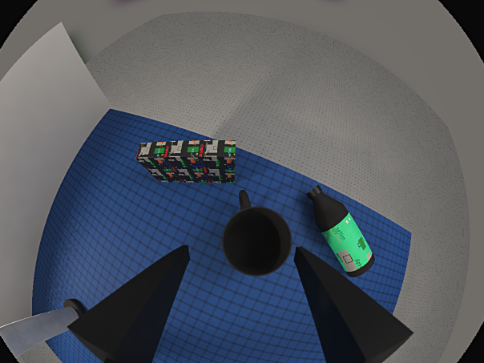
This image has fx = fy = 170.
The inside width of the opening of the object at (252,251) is 8.5 cm.
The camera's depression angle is 68°.
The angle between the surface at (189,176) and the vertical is 0°.
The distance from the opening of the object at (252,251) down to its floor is 9.5 cm.
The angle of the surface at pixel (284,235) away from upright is 0°.
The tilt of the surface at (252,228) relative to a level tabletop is 0°.
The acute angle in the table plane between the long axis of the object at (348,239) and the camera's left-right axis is 56°.
